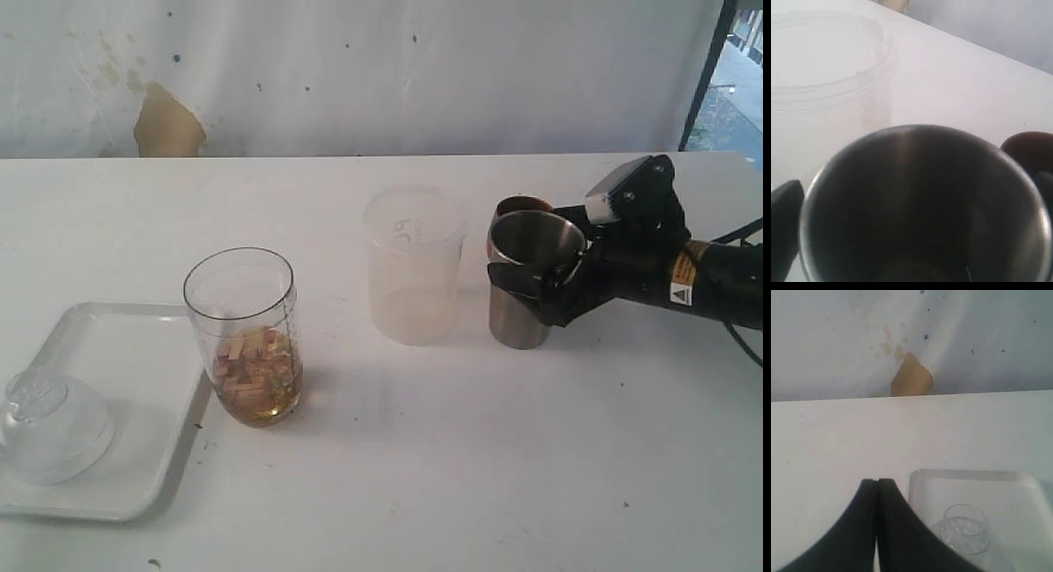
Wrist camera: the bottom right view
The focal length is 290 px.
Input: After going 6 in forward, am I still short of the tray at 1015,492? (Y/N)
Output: Y.
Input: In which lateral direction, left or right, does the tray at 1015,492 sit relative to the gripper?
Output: right
